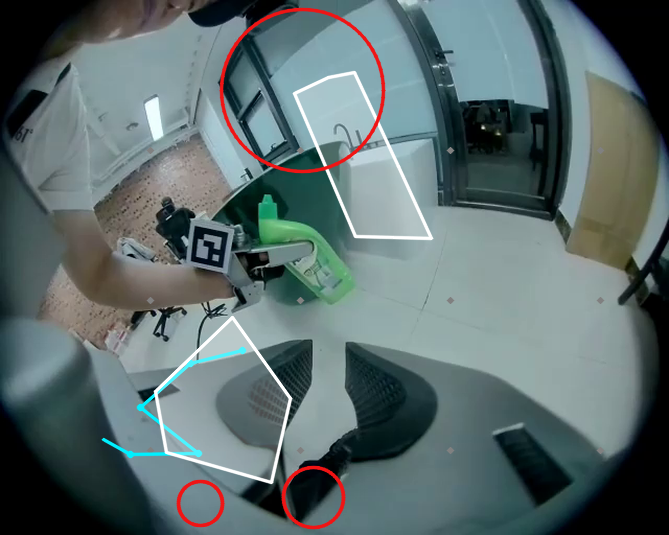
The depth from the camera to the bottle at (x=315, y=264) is 28.1 cm.
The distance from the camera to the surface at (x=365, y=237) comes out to 92.5 cm.
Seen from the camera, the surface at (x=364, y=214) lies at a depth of 80.3 cm.
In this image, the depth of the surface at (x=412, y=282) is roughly 74.0 cm.
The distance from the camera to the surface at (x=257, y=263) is 24.6 cm.
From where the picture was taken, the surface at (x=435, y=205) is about 105.1 cm away.
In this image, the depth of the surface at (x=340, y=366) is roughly 57.4 cm.
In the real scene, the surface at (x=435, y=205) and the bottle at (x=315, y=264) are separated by 122.7 cm, point to point.
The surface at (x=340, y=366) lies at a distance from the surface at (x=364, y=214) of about 73.1 cm.
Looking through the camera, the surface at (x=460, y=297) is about 57.9 cm away.
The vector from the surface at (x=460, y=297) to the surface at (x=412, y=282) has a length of 23.8 cm.
